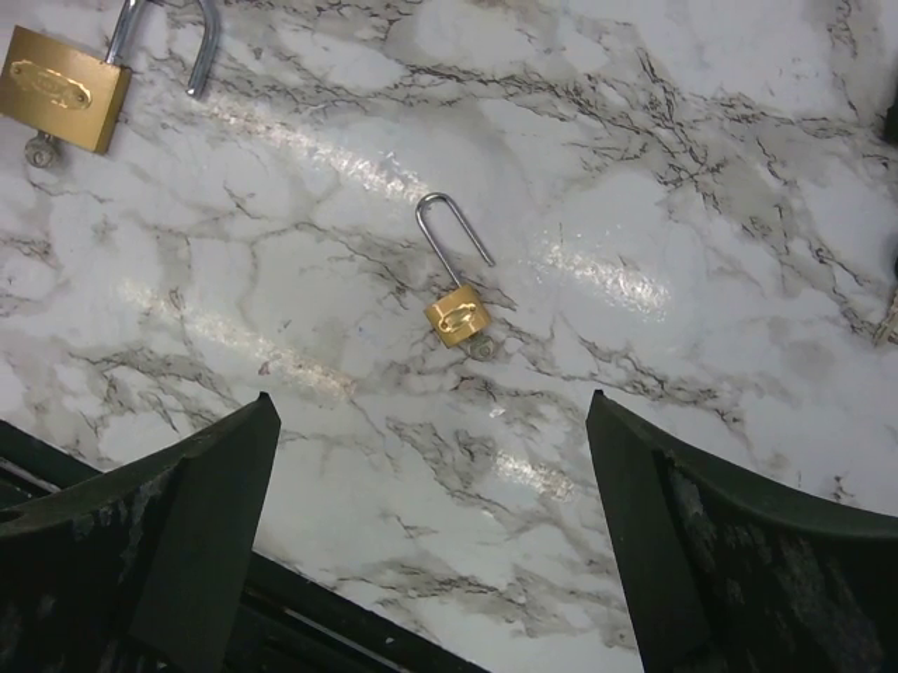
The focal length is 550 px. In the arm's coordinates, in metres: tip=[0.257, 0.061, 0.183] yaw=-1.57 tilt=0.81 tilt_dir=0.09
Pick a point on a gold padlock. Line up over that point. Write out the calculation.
Gold padlock: pixel (459, 316)
Going straight down, the gripper lands at: (468, 355)
Offset right in the image ≈ -0.004 m
Offset up in the image ≈ 0.023 m
Image right, in the arm's axes = (cos(yaw), sin(yaw)) = (cos(-1.57), sin(-1.57)) = (0.001, -1.000)
Image up, in the arm's axes = (-sin(yaw), cos(yaw)) = (1.000, 0.001)
Move = offset right × image right + offset up × image up = -0.004 × (0.001, -1.000) + 0.023 × (1.000, 0.001) = (0.023, 0.004) m
Target = tip + move = (0.257, 0.061) + (0.023, 0.004) = (0.280, 0.065) m
Distance to move = √(0.023² + 0.004²) = 0.023 m
Lined up already (within 0.02 m)? 0.023 ≥ 0.02, so no
